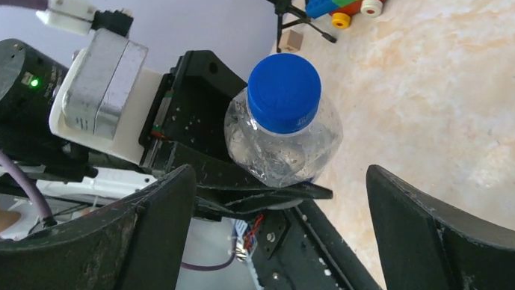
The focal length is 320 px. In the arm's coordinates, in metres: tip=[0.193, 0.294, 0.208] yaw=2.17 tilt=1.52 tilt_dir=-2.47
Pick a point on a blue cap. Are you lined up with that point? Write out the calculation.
Blue cap: at (284, 81)
Spot straight below the gripper: (493, 240)
Gap right in the image ≈ 0.034 m, after correcting for the viewing angle (in raw pixels, the point is left of the landing spot)
Gap up in the image ≈ 0.017 m
Image right, in the arm's axes = (cos(yaw), sin(yaw)) = (cos(2.17), sin(2.17)) = (-0.564, 0.826)
Image up, in the arm's axes = (-sin(yaw), cos(yaw)) = (-0.826, -0.564)
Move = gap right × image right + gap up × image up = 0.034 × (-0.564, 0.826) + 0.017 × (-0.826, -0.564) = (-0.033, 0.018) m
New position = tip + move = (0.193, 0.294) + (-0.033, 0.018) = (0.160, 0.312) m
Distance to move = √((-0.033)² + 0.018²) = 0.038 m
Lined up (within 0.02 m)? 0.038 ≥ 0.02, so no
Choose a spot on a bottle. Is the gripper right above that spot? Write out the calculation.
Bottle: at (282, 120)
Spot straight below the gripper: (493, 240)
Gap right in the image ≈ 0.029 m, after correcting for the viewing angle (in raw pixels, the point is left of the landing spot)
Gap up in the image ≈ 0.003 m
Image right, in the arm's axes = (cos(yaw), sin(yaw)) = (cos(2.17), sin(2.17)) = (-0.564, 0.826)
Image up, in the arm's axes = (-sin(yaw), cos(yaw)) = (-0.826, -0.564)
Move = gap right × image right + gap up × image up = 0.029 × (-0.564, 0.826) + 0.003 × (-0.826, -0.564) = (-0.019, 0.022) m
New position = tip + move = (0.193, 0.294) + (-0.019, 0.022) = (0.174, 0.316) m
Distance to move = √((-0.019)² + 0.022²) = 0.029 m
Lined up (within 0.02 m)? 0.029 ≥ 0.02, so no
